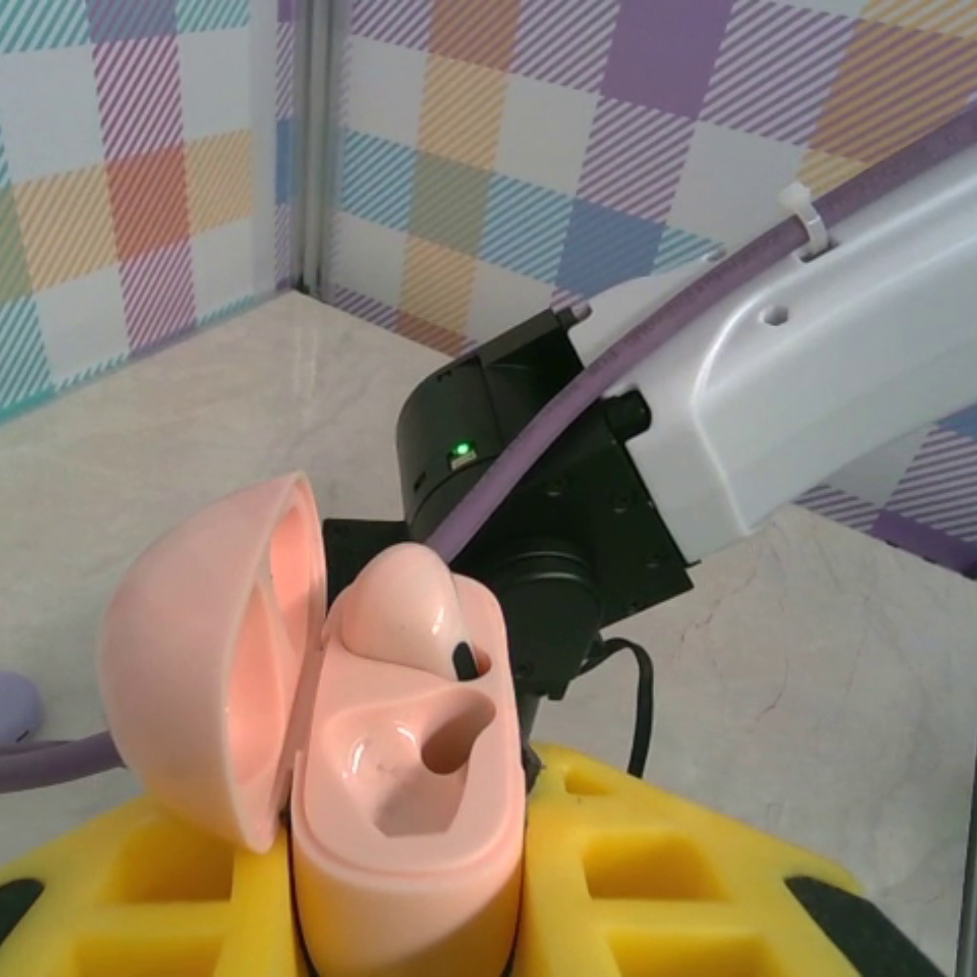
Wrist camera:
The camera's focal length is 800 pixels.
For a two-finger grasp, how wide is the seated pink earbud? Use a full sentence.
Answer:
The width of the seated pink earbud is 1.3 centimeters.
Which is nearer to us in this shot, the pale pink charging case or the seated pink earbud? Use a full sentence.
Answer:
Of the two, the pale pink charging case and the seated pink earbud, the one nearest the camera is the pale pink charging case.
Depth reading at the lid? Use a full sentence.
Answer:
Along the camera's viewing axis, the lid is 6.3 centimeters out.
